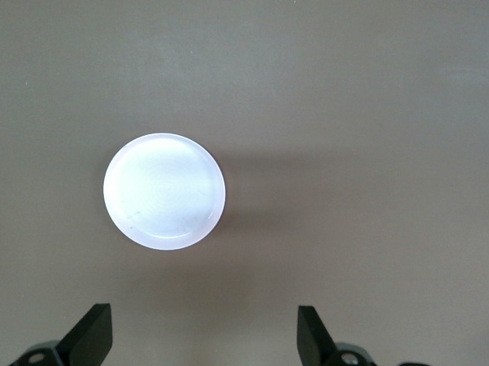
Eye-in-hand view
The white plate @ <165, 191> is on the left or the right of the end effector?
left
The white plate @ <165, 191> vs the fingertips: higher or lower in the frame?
higher
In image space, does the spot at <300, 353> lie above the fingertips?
no
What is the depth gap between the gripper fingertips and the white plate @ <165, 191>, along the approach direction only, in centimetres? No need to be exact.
34 cm
